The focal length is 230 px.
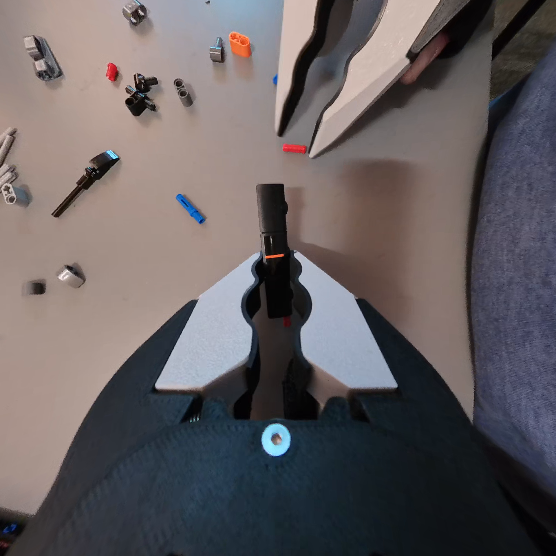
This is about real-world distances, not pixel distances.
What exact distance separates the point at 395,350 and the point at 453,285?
0.363 feet

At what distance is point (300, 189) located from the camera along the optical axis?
160mm

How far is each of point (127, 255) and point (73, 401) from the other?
0.322 feet

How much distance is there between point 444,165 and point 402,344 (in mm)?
148

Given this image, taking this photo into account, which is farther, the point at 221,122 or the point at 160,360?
the point at 221,122

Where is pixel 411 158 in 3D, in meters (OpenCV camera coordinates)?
(0.091, -0.082, 0.160)

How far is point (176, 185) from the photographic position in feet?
0.530

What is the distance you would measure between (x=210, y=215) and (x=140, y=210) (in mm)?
48

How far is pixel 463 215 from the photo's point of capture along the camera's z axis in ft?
0.510

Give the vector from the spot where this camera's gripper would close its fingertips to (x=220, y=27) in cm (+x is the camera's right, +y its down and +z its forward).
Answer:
(-4.3, -16.9, 2.1)

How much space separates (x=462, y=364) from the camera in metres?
0.146

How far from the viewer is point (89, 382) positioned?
0.490 ft

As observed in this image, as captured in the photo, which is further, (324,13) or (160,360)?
(324,13)

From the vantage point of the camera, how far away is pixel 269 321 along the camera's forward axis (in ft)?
0.496

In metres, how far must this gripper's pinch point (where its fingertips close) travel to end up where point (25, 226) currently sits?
0.175

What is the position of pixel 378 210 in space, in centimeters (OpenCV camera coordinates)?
(6.8, -4.5, 15.7)

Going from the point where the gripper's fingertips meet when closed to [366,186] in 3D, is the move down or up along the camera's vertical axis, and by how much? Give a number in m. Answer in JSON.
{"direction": "up", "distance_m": 0.047}

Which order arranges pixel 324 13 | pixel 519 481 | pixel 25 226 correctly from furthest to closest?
pixel 25 226
pixel 519 481
pixel 324 13

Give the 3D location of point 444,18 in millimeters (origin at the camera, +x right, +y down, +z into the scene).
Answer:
(68, -106, 96)

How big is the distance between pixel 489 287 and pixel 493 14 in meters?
0.202

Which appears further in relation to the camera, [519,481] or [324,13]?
[519,481]

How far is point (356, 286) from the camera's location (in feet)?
0.500

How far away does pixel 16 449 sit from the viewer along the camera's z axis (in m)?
0.146

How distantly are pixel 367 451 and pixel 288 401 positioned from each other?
4.22 inches

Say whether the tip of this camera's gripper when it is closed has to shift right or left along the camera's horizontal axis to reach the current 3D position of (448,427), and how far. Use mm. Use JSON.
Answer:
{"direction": "right", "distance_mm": 40}

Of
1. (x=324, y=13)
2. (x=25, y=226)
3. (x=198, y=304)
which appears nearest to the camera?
(x=198, y=304)

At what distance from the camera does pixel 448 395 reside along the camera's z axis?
0.061 meters
